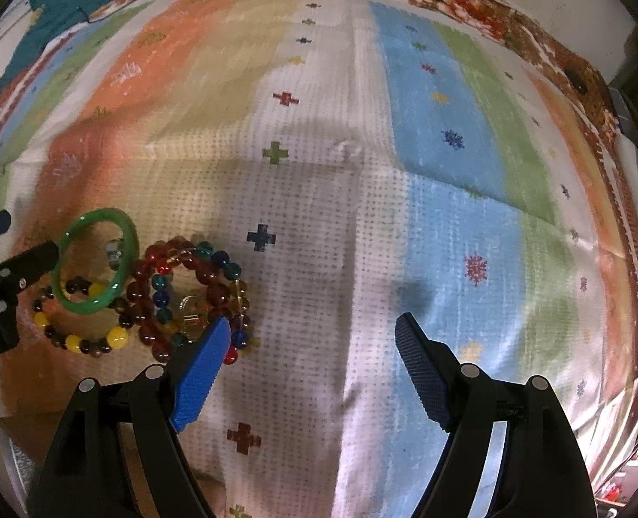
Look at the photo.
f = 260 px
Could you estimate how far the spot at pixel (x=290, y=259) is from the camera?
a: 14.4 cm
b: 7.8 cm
a
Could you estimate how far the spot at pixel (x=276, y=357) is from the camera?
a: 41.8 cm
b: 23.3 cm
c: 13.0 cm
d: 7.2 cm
c
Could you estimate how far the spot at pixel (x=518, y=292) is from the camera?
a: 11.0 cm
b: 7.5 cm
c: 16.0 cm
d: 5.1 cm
c
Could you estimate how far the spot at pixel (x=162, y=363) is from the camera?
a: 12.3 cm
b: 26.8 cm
a
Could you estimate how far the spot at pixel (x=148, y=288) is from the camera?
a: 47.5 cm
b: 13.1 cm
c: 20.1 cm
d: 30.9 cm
b
